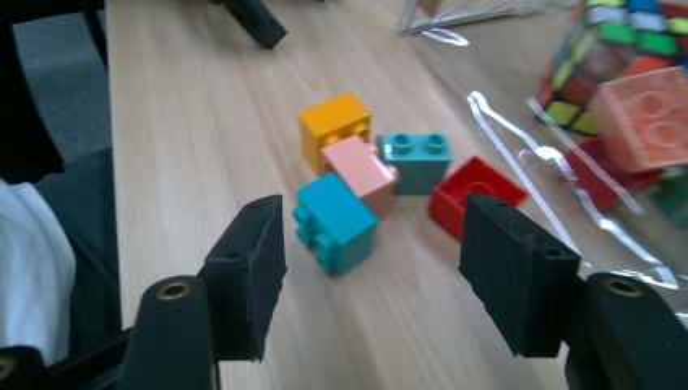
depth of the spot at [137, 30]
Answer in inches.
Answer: 10 in
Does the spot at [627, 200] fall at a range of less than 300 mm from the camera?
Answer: Yes
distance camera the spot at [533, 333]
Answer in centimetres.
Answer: 7 cm
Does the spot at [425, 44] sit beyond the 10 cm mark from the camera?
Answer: Yes
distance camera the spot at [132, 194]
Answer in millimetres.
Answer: 181 mm
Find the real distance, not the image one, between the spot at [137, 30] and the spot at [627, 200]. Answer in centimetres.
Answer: 34 cm
